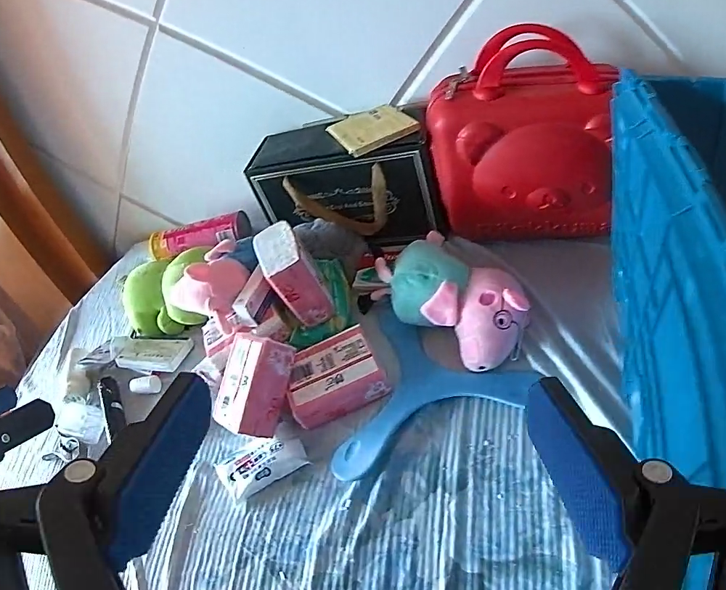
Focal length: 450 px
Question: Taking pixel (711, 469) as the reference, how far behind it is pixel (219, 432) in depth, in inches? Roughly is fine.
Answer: Around 16 inches.

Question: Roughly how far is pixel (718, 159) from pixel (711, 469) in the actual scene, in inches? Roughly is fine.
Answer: Around 14 inches.

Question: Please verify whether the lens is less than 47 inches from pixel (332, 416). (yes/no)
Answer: Yes.

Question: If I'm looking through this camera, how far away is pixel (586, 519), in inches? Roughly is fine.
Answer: Around 3 inches.

